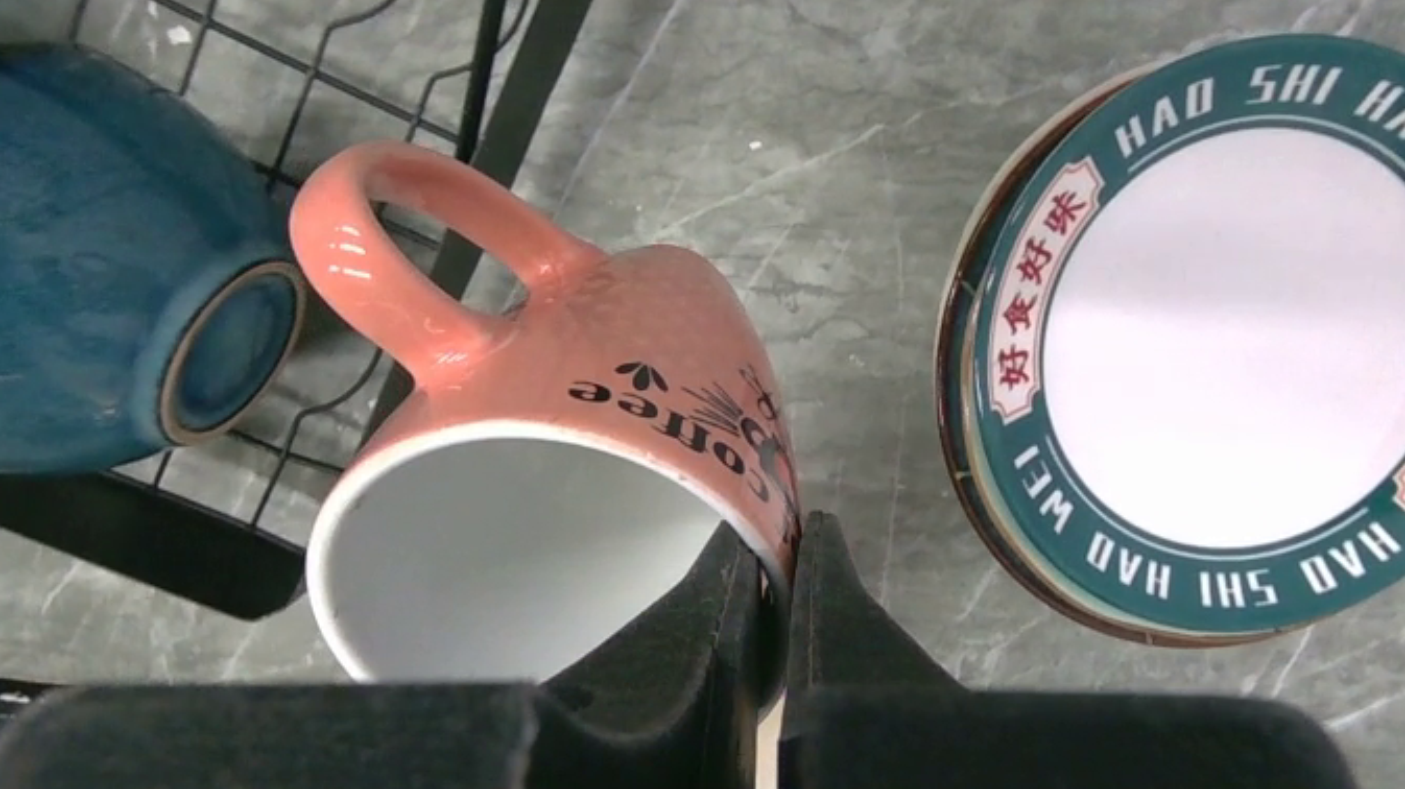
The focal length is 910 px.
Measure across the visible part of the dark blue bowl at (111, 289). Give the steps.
True size ≈ 11.0 cm
Edges: (111, 61), (111, 466)
Size in the image = 466 − 61 = 405 px
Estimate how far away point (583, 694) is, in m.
0.073
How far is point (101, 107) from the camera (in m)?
0.229
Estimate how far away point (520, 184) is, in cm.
32.8
